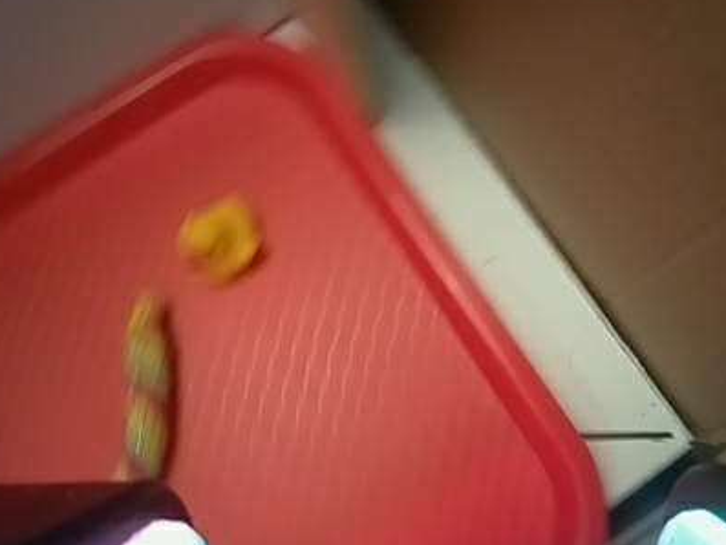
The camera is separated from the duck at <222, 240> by 27.7 cm.
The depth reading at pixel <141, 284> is 27.9 cm.
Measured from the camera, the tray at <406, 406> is 25.3 cm away.
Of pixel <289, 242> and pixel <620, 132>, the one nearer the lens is pixel <620, 132>.
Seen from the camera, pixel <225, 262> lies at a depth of 27.5 cm.
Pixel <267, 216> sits 28.0 cm from the camera.
